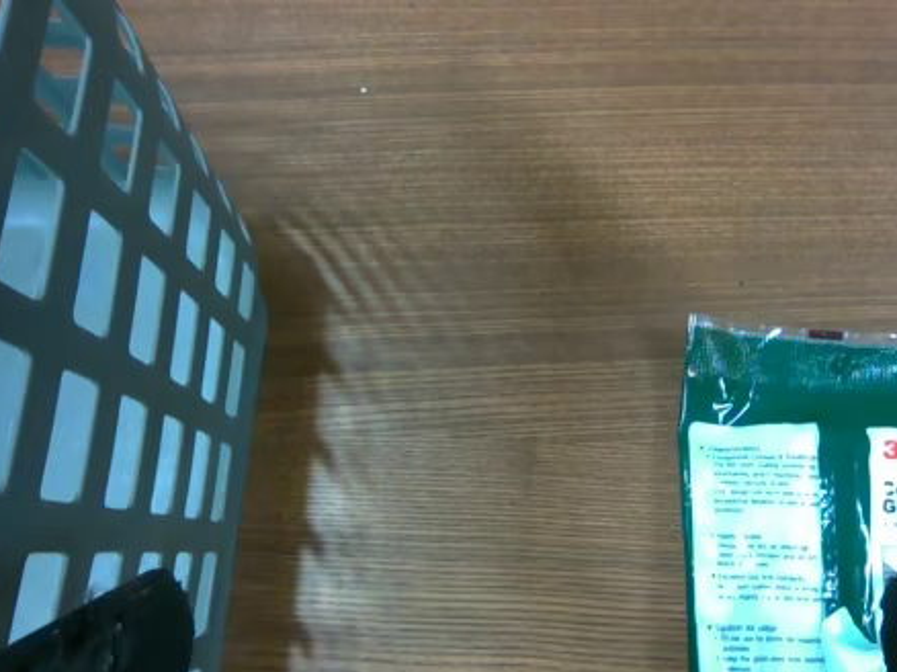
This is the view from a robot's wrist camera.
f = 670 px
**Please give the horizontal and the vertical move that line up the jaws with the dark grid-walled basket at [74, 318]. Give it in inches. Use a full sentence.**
For the TCP to aim directly at the dark grid-walled basket, the required in-plane correction is 3.9in left and 0.8in up.

